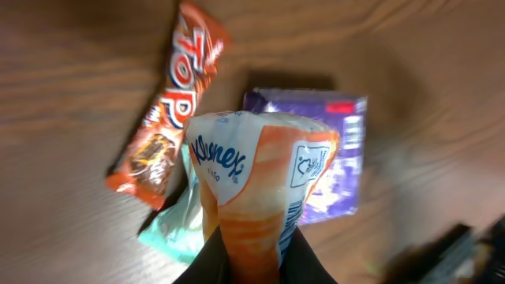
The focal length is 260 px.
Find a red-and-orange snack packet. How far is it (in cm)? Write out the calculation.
Pixel: (139, 177)
Endpoints: (133, 194), (208, 17)
Size in pixels = √((208 − 133)² + (194 − 17)²) = 192 px
Real size ≈ 17.3 cm
Distance from the camera = focal length × real size / size in pixels = 260 × 17.3 / 192 = 23.4 cm
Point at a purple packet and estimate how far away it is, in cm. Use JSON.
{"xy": [335, 109], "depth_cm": 24.9}
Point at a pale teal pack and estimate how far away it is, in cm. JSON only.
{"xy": [172, 235], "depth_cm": 22.3}
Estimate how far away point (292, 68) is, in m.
0.286
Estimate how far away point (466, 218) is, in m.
0.485
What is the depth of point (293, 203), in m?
0.071
